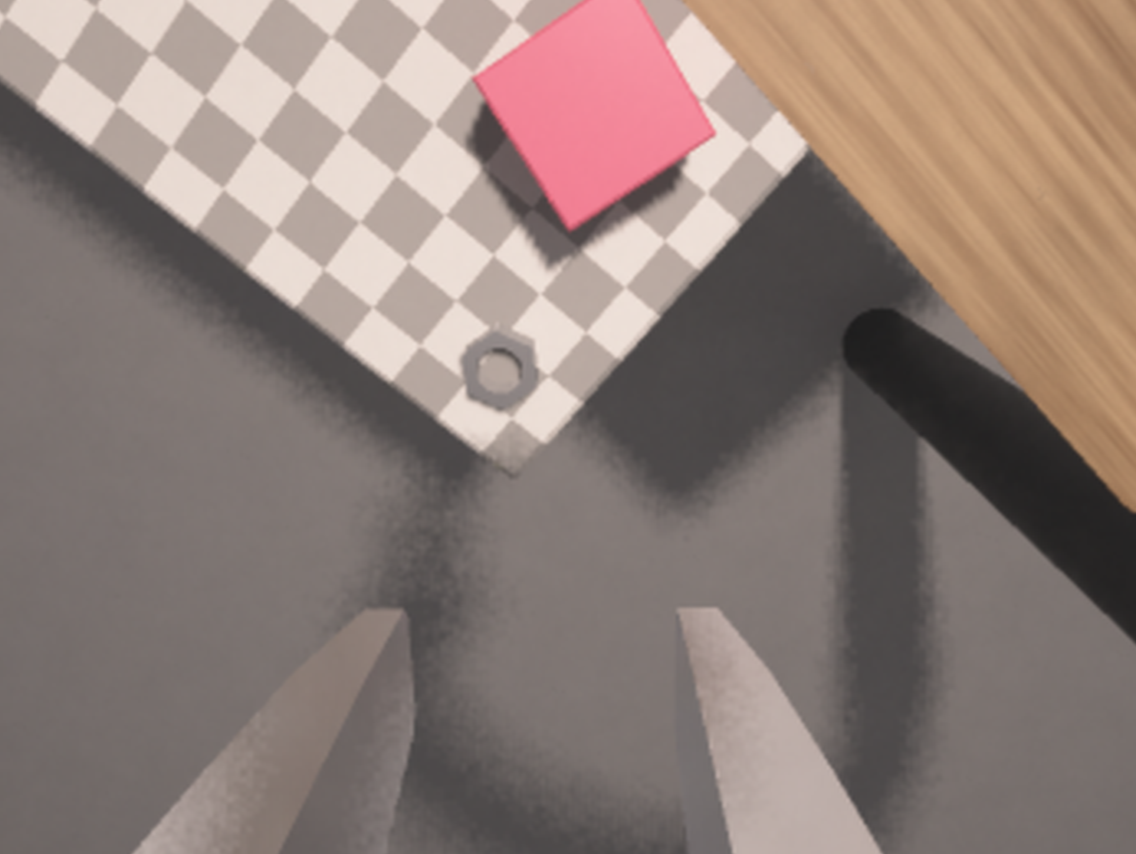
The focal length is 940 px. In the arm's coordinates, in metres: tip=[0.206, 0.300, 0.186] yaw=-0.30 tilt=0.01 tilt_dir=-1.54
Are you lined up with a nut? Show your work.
Nut: pixel (497, 389)
Going straight down, the gripper lands at: (569, 348)
Gap right in the image ≈ -0.020 m
Gap up in the image ≈ -0.009 m
Image right, in the arm's axes = (cos(yaw), sin(yaw)) = (cos(-0.30), sin(-0.30)) = (0.955, -0.296)
Image up, in the arm's axes = (-sin(yaw), cos(yaw)) = (0.296, 0.955)
Move = gap right · image right + gap up · image up = -0.020 · (0.955, -0.296) + (-0.009) · (0.296, 0.955) = (-0.022, -0.003) m
Target = tip + move = (0.206, 0.300) + (-0.022, -0.003) = (0.184, 0.297) m
Length of the move = √((-0.022)² + (-0.003)²) = 0.022 m
Lined up (within 0.02 m)? 0.022 ≥ 0.02, so no
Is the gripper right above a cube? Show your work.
Cube: pixel (595, 103)
Going straight down, the gripper lands at: (569, 348)
Gap right in the image ≈ 0.008 m
Gap up in the image ≈ 0.064 m
Image right, in the arm's axes = (cos(yaw), sin(yaw)) = (cos(-0.30), sin(-0.30)) = (0.955, -0.296)
Image up, in the arm's axes = (-sin(yaw), cos(yaw)) = (0.296, 0.955)
Move = gap right · image right + gap up · image up = 0.008 · (0.955, -0.296) + 0.064 · (0.296, 0.955) = (0.027, 0.059) m
Target = tip + move = (0.206, 0.300) + (0.027, 0.059) = (0.233, 0.359) m
Length of the move = √(0.027² + 0.059²) = 0.065 m
Lined up (within 0.02 m)? 0.065 ≥ 0.02, so no
